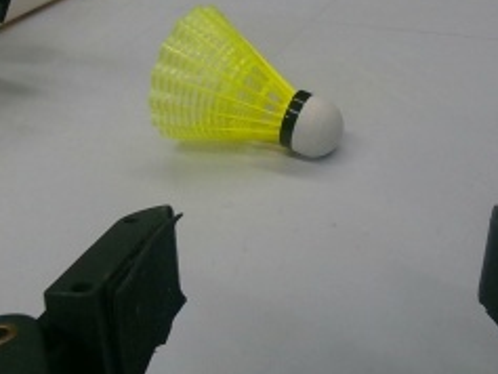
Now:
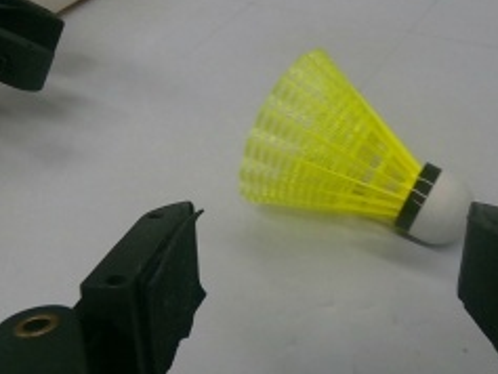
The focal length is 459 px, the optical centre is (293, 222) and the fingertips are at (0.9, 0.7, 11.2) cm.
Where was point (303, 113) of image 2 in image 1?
[197, 49]
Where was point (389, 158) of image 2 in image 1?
[270, 85]
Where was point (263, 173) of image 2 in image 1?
[168, 101]
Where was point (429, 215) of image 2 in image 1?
[303, 130]
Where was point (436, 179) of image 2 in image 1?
[306, 100]
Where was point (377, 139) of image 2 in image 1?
[259, 71]
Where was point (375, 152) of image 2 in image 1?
[258, 80]
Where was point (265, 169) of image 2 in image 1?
[169, 97]
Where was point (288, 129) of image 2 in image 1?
[185, 62]
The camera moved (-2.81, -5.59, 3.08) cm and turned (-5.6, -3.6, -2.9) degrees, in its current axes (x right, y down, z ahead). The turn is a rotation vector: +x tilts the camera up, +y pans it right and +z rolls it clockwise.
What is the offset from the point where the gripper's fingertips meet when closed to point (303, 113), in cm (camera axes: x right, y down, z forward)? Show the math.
Match in image 1: (197, 49)
Lens distortion: small
With the camera's turn undone = (197, 49) rotated by (5.6, 3.6, 2.9) degrees = (234, -6)
Shift in y = -6 - 113 = -119 px
Pixels from centre = -6 - 222 = -228 px
Depth = (focal length × move down - pixels from centre × move ahead) / shift = (459 × (-5.59) - (-228) × 3.08) / (-119) = (-2565.81 - (-702.24)) / (-119) = -1863.57 / (-119) = 15.7 cm
Right of the camera = (x - centre x) × depth / focal length = (303 - 293) × 15.7 / 459 = 0.3 cm
Down from the camera = (y - centre y) × depth / focal length = (113 - 222) × 15.7 / 459 = -3.7 cm
From the fingertips = (right, down, depth) - fingertips = (0.3, -3.7, 15.7) - (0.9, 0.7, 11.2) = (-0.6, -4.4, 4.5) cm
Would the fingertips close on that exact spot? no
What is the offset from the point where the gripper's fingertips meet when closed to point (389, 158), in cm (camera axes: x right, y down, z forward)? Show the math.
Match in image 1: (270, 85)
Lens distortion: small
With the camera's turn undone = (270, 85) rotated by (5.6, 3.6, 2.9) degrees = (307, 34)
Shift in y = 34 - 158 = -124 px
Pixels from centre = 34 - 222 = -188 px
Depth = (focal length × move down - pixels from centre × move ahead) / shift = (459 × (-5.59) - (-188) × 3.08) / (-124) = (-2565.81 - (-579.04)) / (-124) = -1986.77 / (-124) = 16.0 cm
Right of the camera = (x - centre x) × depth / focal length = (389 - 293) × 16.0 / 459 = 3.3 cm
Down from the camera = (y - centre y) × depth / focal length = (158 - 222) × 16.0 / 459 = -2.2 cm
From the fingertips = (right, down, depth) - fingertips = (3.3, -2.2, 16.0) - (0.9, 0.7, 11.2) = (2.4, -2.9, 4.8) cm
Would the fingertips close on that exact spot? no
